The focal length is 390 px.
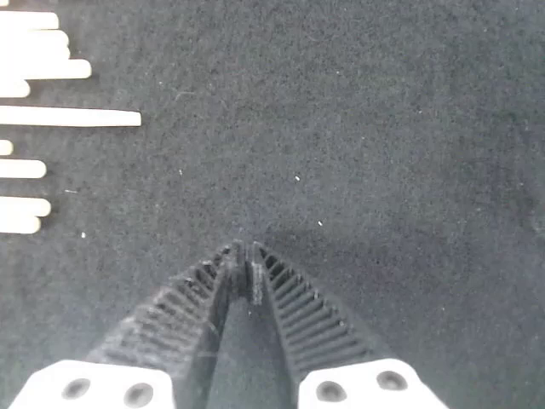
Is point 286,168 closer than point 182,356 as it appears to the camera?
No

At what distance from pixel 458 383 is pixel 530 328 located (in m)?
0.035

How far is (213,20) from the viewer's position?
142 mm

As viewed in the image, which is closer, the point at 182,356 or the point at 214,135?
the point at 182,356

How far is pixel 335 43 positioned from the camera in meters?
0.145

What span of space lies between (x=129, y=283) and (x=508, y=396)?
0.150 meters

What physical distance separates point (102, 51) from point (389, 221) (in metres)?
0.121

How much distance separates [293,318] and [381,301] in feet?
0.200

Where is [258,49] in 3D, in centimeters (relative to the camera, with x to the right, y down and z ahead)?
(-0.3, -5.5, 14.3)

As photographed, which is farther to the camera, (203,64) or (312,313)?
(203,64)

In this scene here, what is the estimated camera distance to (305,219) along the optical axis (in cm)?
14.2

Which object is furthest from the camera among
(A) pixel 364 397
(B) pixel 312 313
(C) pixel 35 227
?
(C) pixel 35 227

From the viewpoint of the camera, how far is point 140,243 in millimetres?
137

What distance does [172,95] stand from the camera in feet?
0.457

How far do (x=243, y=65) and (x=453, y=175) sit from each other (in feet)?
0.294

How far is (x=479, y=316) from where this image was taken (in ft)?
0.485

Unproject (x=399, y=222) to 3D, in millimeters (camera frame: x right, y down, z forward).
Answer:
(50, 9, 146)

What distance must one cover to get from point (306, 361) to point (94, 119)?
0.107 metres

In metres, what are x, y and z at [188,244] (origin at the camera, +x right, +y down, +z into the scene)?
(-0.028, 0.016, 0.138)

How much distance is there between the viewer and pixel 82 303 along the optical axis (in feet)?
0.440

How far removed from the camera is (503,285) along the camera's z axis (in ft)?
0.487

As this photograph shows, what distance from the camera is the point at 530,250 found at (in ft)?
0.490

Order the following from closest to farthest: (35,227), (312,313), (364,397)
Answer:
(364,397) < (312,313) < (35,227)
